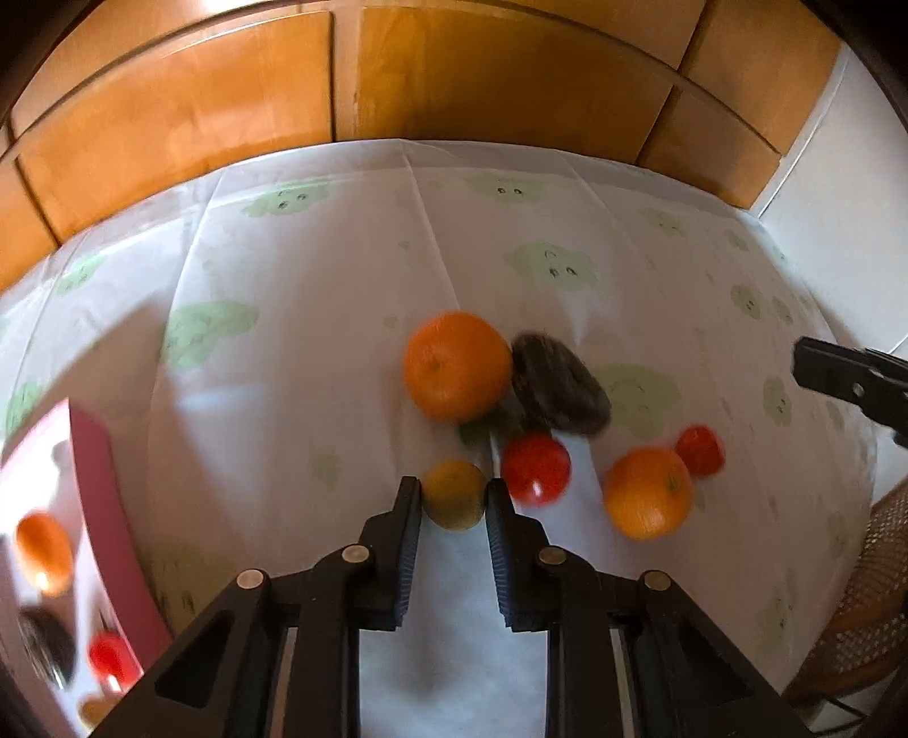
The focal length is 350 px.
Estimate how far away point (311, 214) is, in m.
0.19
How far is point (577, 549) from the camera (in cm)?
12.7
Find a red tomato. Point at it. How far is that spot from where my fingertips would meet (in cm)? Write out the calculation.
Where the fingertips would meet: pixel (450, 486), depth ~ 13.1 cm
Red tomato: pixel (534, 462), depth ~ 11.9 cm
Forward = object depth - fingertip depth = 11.9 - 13.1 = -1.2 cm
Right of the fingertips ~ 3.0 cm
Down from the fingertips ~ -1.1 cm
Straight-line distance = sqrt(forward**2 + right**2 + down**2) = sqrt((-1.2)**2 + 3.0**2 + (-1.1)**2) = 3.4 cm
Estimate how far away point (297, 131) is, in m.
0.23
